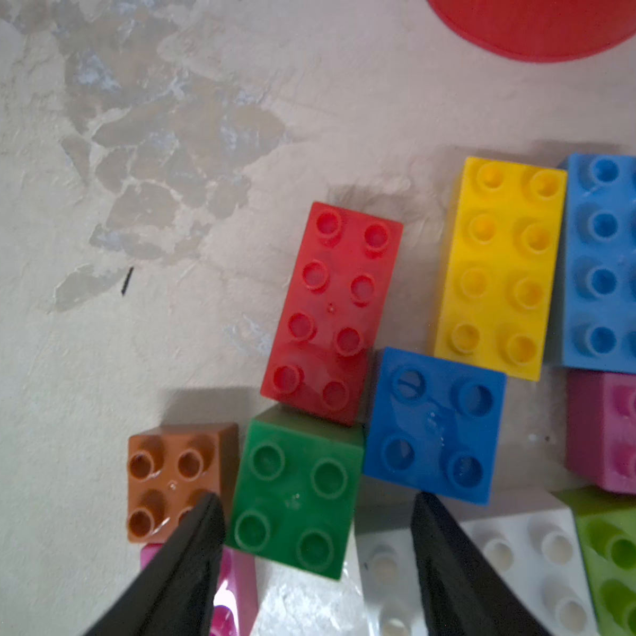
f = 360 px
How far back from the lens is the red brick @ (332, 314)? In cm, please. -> 11.8 cm.
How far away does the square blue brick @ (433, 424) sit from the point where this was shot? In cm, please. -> 9.3 cm.
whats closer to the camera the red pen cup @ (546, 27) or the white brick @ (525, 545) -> The white brick.
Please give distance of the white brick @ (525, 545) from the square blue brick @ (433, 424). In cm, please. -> 4.9 cm.
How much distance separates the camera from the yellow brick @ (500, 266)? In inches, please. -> 4.5 in.
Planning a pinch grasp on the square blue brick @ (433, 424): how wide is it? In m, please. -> 0.033 m.
